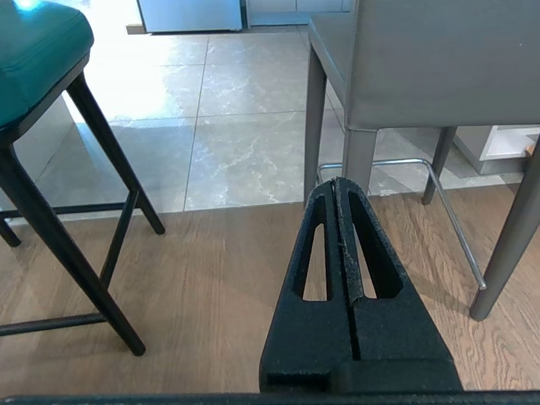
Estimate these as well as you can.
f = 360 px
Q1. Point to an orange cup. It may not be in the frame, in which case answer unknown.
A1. unknown

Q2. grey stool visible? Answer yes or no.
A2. yes

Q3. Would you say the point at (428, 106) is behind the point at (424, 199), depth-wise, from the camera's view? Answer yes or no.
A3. no

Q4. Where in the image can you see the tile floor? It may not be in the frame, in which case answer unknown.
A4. (130, 62)

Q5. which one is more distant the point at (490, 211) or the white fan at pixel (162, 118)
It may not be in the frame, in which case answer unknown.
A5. unknown

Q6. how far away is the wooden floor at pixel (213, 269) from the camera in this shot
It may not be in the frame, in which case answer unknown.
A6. 99.3 cm

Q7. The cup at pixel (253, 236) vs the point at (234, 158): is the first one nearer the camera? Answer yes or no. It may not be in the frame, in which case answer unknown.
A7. unknown

